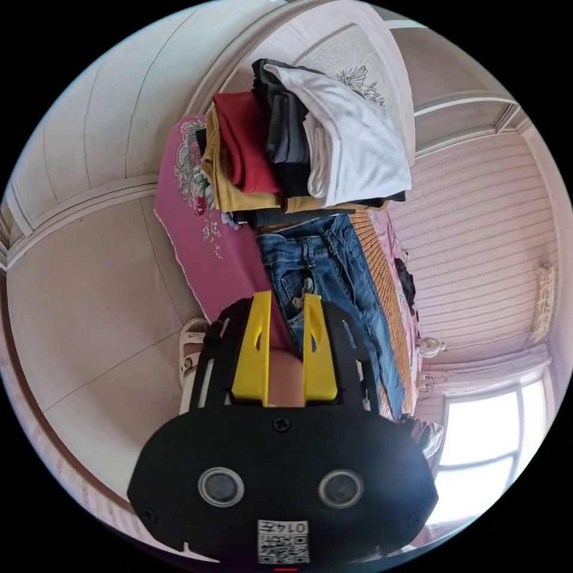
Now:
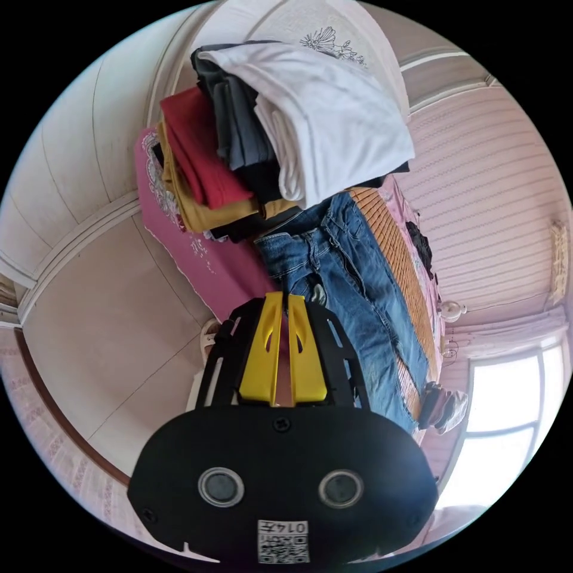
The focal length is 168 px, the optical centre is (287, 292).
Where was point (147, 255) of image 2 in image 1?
[146, 240]
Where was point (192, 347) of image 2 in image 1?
[169, 342]
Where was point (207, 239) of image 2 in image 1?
[224, 223]
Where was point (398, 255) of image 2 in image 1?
[384, 284]
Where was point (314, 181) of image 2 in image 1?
[335, 185]
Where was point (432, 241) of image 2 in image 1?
[417, 280]
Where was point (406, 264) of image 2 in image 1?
[391, 295]
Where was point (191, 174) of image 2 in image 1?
[237, 157]
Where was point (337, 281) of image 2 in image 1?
[331, 284]
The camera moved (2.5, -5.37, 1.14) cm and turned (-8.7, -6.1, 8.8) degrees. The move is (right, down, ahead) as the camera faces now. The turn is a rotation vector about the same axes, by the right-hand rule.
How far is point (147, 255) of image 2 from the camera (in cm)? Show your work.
In image 1: (146, 240)
Lens distortion: too large to triangulate
Depth ≈ 53.0 cm
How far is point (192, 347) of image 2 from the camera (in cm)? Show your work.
In image 1: (169, 342)
Lens distortion: too large to triangulate
Depth ≈ 58.9 cm
